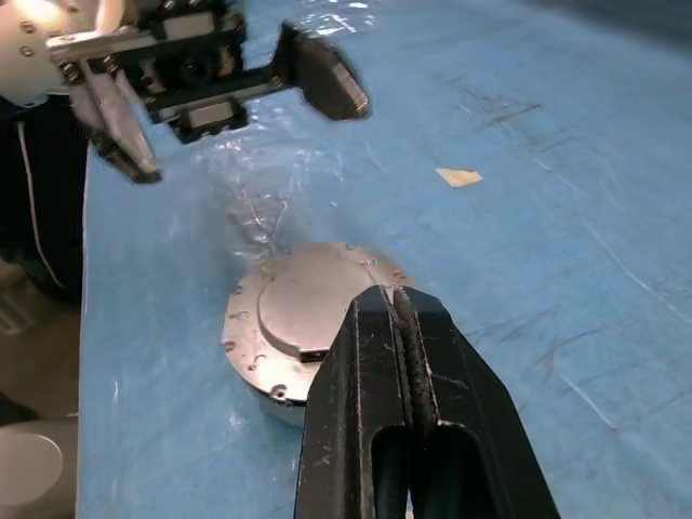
<question>Tell me the depth offset from point 311,68 to the small pale scrap located at 460,176.</question>
<answer>0.129 meters more distance.</answer>
<question>From the camera, how far is point 521,111?</question>
<answer>0.363 meters from the camera.</answer>
<question>How far does the camera sit from point 279,161?</question>
<answer>The depth is 0.359 meters.</answer>
<question>Find the depth of point 555,464.</question>
<answer>I'd estimate 0.173 meters.</answer>
<question>Answer this for the image: point 461,313 closer to the camera than point 608,145?</question>
<answer>yes</answer>
